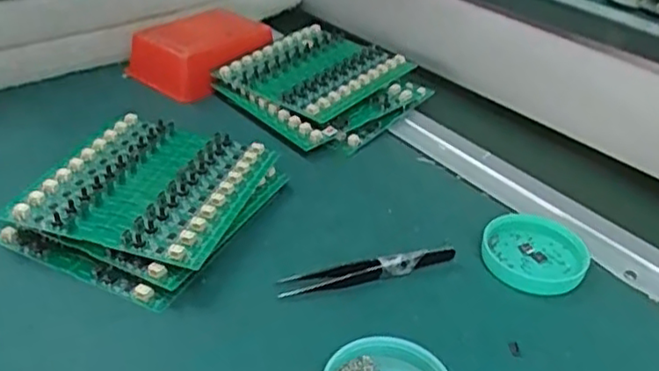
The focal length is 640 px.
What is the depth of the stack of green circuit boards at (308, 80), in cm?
59.7
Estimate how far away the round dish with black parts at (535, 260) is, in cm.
42.7
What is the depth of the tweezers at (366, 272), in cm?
40.0
